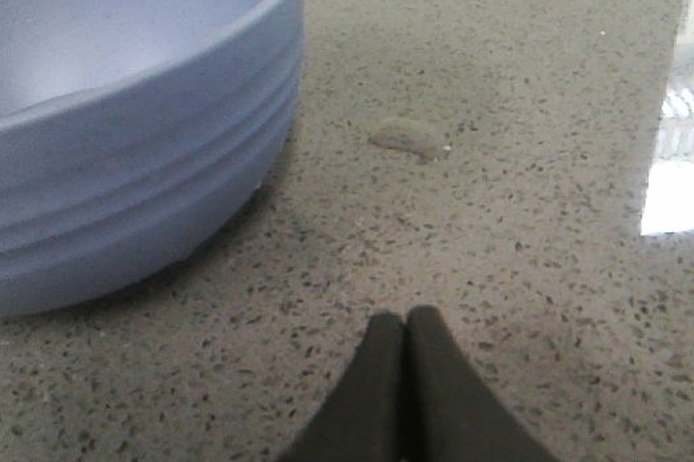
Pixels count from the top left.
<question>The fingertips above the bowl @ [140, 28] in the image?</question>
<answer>no</answer>
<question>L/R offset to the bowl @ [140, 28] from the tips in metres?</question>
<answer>left: 0.087</answer>
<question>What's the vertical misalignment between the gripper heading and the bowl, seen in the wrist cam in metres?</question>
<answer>up: 0.042</answer>
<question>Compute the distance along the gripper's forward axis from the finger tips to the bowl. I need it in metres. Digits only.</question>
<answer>0.125</answer>
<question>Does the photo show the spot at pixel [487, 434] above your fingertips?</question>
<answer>no</answer>
